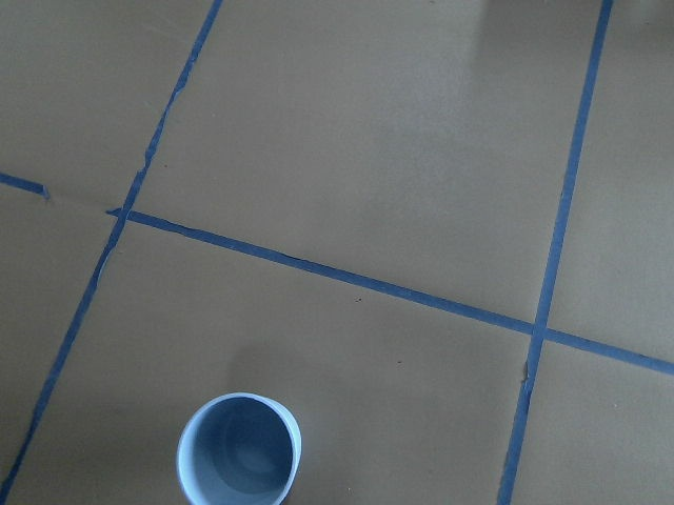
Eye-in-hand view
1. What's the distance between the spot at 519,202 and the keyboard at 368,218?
No keyboard in this image.
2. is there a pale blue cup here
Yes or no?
Yes.
